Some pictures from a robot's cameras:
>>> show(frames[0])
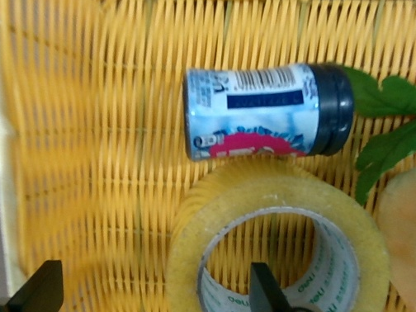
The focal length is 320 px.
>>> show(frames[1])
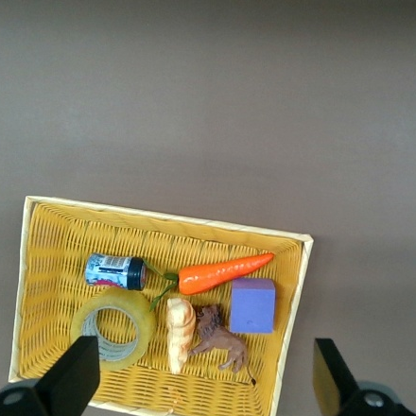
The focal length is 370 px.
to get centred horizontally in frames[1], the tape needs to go right.
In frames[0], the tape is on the right.
